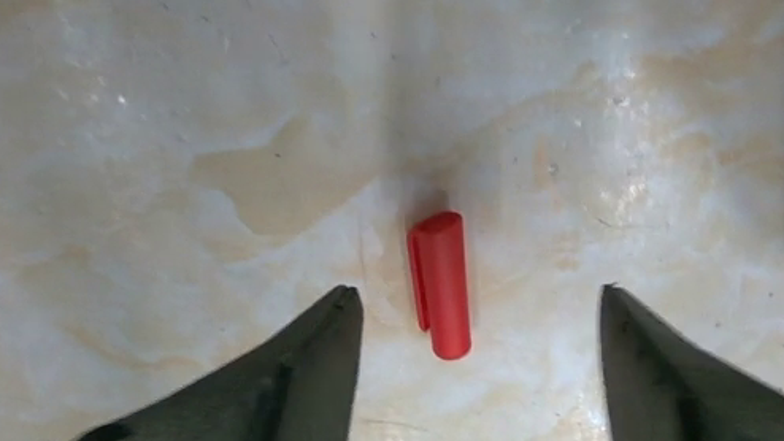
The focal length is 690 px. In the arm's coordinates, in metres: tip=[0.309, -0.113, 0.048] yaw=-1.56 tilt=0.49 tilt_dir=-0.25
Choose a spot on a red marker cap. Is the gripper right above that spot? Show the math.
Red marker cap: at (437, 235)
Going straight down, the gripper lands at: (464, 248)
Offset right in the image ~ -0.007 m
Offset up in the image ~ 0.004 m
Image right, in the arm's axes = (cos(yaw), sin(yaw)) = (cos(-1.56), sin(-1.56)) = (0.011, -1.000)
Image up, in the arm's axes = (-sin(yaw), cos(yaw)) = (1.000, 0.011)
Move = offset right * image right + offset up * image up = -0.007 * (0.011, -1.000) + 0.004 * (1.000, 0.011) = (0.004, 0.007) m
Goal = tip + move = (0.309, -0.113) + (0.004, 0.007) = (0.313, -0.106) m
Distance to move = sqrt(0.004**2 + 0.007**2) = 0.008 m
Lined up (within 0.02 m)? 0.008 < 0.02, so yes
